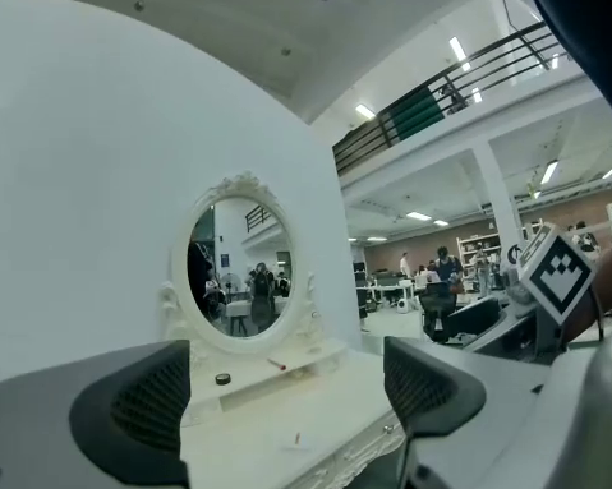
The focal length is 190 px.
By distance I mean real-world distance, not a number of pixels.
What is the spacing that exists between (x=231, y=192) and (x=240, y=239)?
201mm

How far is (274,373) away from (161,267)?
21.60 inches

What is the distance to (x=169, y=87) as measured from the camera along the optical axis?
67.8 cm

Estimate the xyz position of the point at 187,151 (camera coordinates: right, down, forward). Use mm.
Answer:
(-501, -403, 689)

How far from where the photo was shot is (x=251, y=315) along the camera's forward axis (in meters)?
0.73

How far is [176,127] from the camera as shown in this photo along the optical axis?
2.220 ft

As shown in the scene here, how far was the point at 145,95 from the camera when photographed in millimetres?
594

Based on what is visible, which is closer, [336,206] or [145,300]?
[145,300]

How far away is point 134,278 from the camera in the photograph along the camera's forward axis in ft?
1.61

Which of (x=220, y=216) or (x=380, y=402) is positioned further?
(x=220, y=216)

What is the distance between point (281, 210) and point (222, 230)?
28.1cm

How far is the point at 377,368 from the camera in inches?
28.51

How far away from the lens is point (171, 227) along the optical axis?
59.9 centimetres

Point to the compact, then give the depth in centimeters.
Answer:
(221, 379), 54.5 centimeters

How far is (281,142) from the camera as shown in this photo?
1072mm

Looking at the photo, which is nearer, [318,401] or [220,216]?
[318,401]

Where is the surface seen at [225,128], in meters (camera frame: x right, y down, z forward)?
(-0.397, -0.591, 0.837)

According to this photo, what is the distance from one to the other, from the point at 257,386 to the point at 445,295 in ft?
8.90
